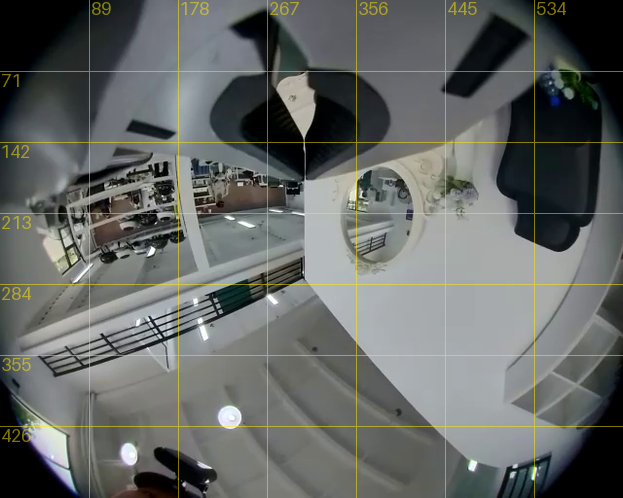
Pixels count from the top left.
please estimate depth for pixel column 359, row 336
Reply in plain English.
It's about 118 centimeters away.
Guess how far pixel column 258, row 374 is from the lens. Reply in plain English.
Looks like 324 centimeters.
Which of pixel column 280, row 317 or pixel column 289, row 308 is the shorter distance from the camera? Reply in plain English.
pixel column 280, row 317
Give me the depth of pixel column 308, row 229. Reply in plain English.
That's 132 centimeters.
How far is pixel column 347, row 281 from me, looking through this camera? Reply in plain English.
The depth is 111 centimeters.
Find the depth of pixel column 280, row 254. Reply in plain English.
Maybe 344 centimeters.
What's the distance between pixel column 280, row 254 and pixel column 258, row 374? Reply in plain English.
I get 346 centimeters.
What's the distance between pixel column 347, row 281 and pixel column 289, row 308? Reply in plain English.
Just about 467 centimeters.
